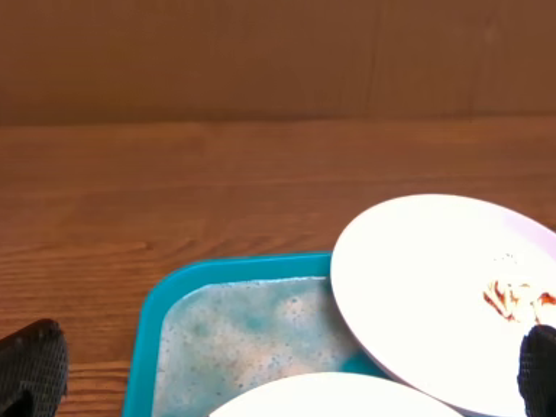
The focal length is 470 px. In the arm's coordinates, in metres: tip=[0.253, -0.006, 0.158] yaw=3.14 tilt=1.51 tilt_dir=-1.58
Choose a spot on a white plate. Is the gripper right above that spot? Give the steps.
White plate: at (313, 404)
Spot straight below the gripper: below the picture
Error right in the picture ~ 0.013 m
Error up in the picture ~ 0.068 m
Picture right, in the arm's axes = (cos(yaw), sin(yaw)) = (cos(3.14), sin(3.14)) = (-1.000, 0.002)
Picture up, in the arm's axes = (-sin(yaw), cos(yaw)) = (-0.002, -1.000)
Move = error right * picture right + error up * picture up = 0.013 * (-1.000, 0.002) + 0.068 * (-0.002, -1.000) = (-0.013, -0.068) m
Goal = tip + move = (0.253, -0.006) + (-0.013, -0.068) = (0.240, -0.074) m
Distance to move = sqrt((-0.013)**2 + (-0.068)**2) = 0.069 m
Lined up (within 0.02 m)? 0.069 >= 0.02, so no
